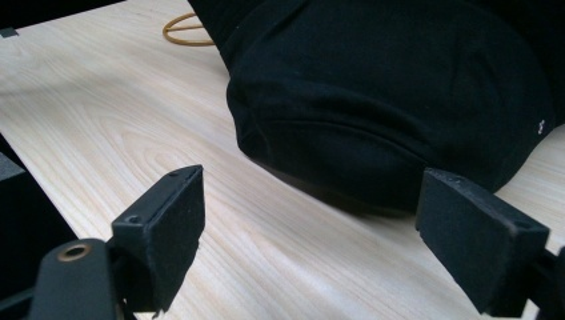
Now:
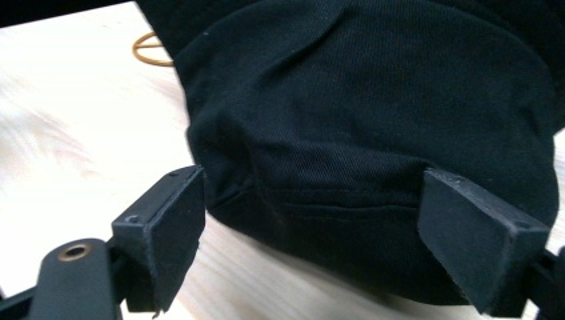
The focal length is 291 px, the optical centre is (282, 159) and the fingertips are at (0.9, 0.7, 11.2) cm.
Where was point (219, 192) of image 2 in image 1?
[243, 132]
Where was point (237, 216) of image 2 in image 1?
[254, 149]
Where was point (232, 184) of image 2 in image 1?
[249, 126]
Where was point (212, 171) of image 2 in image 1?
[238, 116]
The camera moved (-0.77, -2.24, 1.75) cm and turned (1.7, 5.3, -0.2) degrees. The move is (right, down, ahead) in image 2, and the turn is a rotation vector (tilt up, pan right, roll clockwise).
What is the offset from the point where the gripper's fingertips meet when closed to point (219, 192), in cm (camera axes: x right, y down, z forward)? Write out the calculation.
Match in image 1: (243, 132)
Lens distortion: small
With the camera's turn undone = (243, 132) rotated by (-1.7, -5.3, 0.2) degrees = (215, 140)
Shift in y = 140 - 192 = -52 px
Pixels from centre = 140 - 159 = -19 px
Depth = (focal length * move down - pixels from centre * move ahead) / shift = (291 * (-2.24) - (-19) * 1.75) / (-52) = (-651.84 - (-33.25)) / (-52) = -618.59 / (-52) = 11.9 cm
Right of the camera = (x - centre x) * depth / focal length = (219 - 282) * 11.9 / 291 = -2.6 cm
Down from the camera = (y - centre y) * depth / focal length = (192 - 159) * 11.9 / 291 = 1.3 cm
From the fingertips = (right, down, depth) - fingertips = (-2.6, 1.3, 11.9) - (0.9, 0.7, 11.2) = (-3.5, 0.6, 0.7) cm
Would the fingertips close on that exact spot? maybe
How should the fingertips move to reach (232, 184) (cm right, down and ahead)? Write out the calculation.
Match in image 1: (249, 126)
Lens distortion: small
With the camera's turn undone = (249, 126) rotated by (-1.7, -5.3, 0.2) degrees = (222, 134)
Shift in y = 134 - 184 = -50 px
Pixels from centre = 134 - 159 = -25 px
Depth = (focal length * move down - pixels from centre * move ahead) / shift = (291 * (-2.24) - (-25) * 1.75) / (-50) = (-651.84 - (-43.75)) / (-50) = -608.09 / (-50) = 12.2 cm
Right of the camera = (x - centre x) * depth / focal length = (232 - 282) * 12.2 / 291 = -2.1 cm
Down from the camera = (y - centre y) * depth / focal length = (184 - 159) * 12.2 / 291 = 1.0 cm
From the fingertips = (right, down, depth) - fingertips = (-2.1, 1.0, 12.2) - (0.9, 0.7, 11.2) = (-3.0, 0.3, 1.0) cm
Would the fingertips close on that exact spot? maybe
